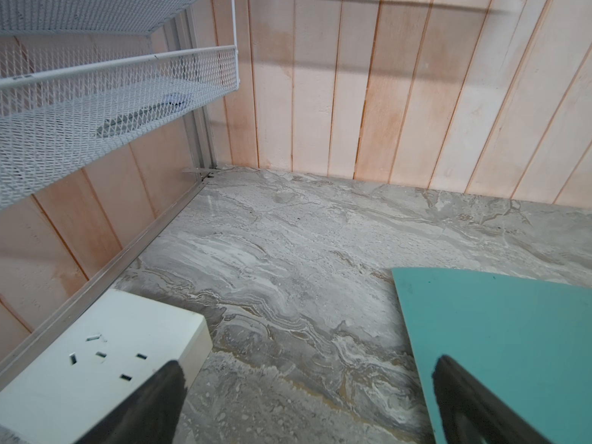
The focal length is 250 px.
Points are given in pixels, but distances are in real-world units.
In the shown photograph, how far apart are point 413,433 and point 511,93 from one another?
0.44 meters

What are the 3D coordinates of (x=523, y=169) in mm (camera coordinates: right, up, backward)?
(384, 82, -409)

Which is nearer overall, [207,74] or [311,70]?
[207,74]

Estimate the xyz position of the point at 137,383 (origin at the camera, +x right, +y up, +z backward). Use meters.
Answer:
(-0.095, -0.091, -0.156)

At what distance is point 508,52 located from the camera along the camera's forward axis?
1.120ft

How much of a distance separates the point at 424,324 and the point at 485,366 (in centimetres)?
5.0

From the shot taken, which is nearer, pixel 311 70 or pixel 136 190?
pixel 136 190

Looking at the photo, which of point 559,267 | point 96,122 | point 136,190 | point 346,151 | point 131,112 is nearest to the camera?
point 96,122

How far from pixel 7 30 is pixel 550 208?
0.65 m

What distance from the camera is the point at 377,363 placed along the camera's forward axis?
20.0 centimetres

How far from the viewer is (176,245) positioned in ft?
1.01

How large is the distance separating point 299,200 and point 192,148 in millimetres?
240

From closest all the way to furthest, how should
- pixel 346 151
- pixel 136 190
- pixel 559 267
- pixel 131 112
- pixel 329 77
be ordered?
pixel 131 112 < pixel 559 267 < pixel 136 190 < pixel 329 77 < pixel 346 151

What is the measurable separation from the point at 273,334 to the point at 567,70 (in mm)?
503

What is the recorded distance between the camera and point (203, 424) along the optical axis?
17.3cm

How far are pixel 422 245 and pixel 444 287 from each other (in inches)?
2.58

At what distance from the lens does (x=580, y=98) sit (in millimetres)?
347

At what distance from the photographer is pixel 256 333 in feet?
0.73

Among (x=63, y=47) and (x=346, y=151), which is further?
(x=346, y=151)

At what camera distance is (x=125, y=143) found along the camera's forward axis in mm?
200

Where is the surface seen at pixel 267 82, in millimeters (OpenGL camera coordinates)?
(-45, 216, -430)

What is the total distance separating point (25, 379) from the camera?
0.518 feet

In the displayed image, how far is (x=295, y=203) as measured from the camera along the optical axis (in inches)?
14.98
